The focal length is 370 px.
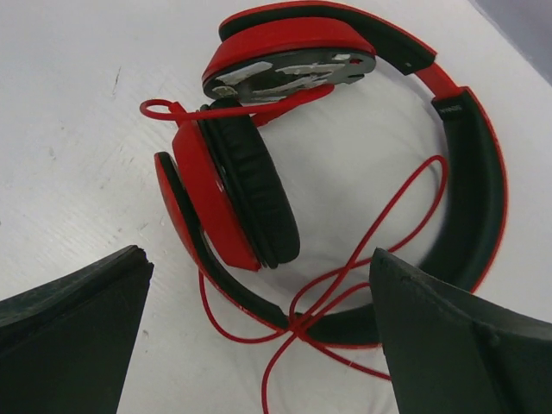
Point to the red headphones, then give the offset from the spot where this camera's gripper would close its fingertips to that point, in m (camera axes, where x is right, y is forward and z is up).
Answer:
[216, 198], offset (-0.017, 0.006, 0.022)

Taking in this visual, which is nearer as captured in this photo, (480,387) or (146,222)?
(480,387)

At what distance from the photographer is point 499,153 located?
0.697 feet

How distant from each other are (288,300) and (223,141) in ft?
0.428

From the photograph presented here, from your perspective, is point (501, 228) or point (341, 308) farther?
point (341, 308)

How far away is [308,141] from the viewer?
0.240 metres

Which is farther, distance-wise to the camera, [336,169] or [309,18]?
[336,169]

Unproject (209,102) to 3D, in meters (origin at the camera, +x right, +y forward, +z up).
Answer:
(-0.042, 0.234, 0.066)

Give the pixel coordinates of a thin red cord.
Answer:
[301, 323]

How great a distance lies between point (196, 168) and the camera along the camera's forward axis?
15.6cm

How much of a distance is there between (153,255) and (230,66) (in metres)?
0.135

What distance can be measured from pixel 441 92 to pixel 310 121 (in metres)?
0.077

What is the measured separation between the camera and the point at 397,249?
0.246 m

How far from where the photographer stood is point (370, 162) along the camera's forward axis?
24.3 centimetres

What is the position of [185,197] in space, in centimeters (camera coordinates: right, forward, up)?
(-4.1, 16.8, 0.4)

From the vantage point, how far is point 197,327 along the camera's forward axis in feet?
0.798

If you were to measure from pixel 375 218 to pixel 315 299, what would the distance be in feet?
0.218

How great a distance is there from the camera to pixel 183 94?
233 mm

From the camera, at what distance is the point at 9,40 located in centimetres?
22.4
